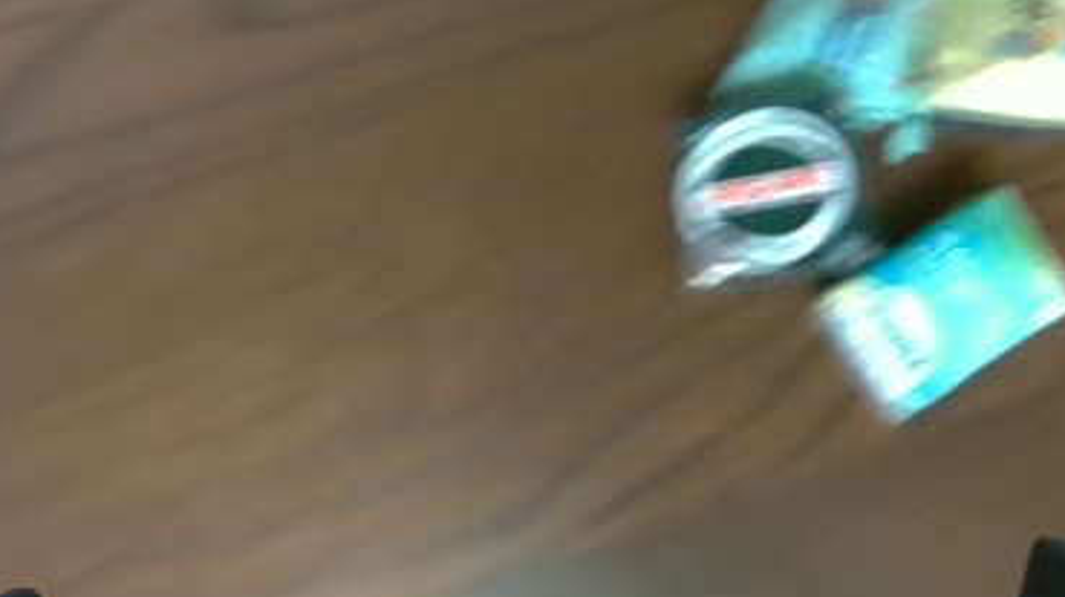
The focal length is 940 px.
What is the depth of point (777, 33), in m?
0.348
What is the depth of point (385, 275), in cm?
38.3
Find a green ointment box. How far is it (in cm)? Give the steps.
Location: (971, 289)
Edge pixels: (908, 242), (989, 365)
Size in pixels = sqrt((989 - 908)^2 + (365 - 242)^2) = 147 px
Actual size ≈ 5.2 cm
Distance = focal length * actual size / size in pixels = 940 * 5.2 / 147 = 33.3 cm
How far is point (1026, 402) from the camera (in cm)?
35.1
